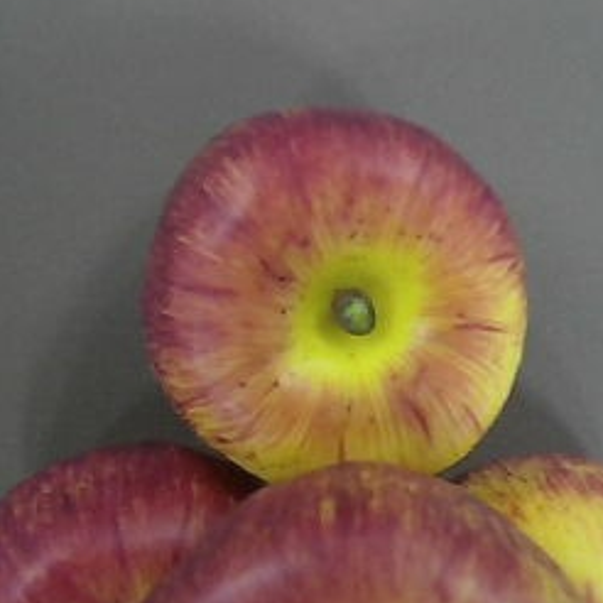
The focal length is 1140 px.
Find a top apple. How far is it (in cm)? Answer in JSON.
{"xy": [337, 310], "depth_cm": 18.4}
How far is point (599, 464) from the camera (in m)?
0.220
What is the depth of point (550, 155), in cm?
24.3
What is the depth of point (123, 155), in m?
0.237
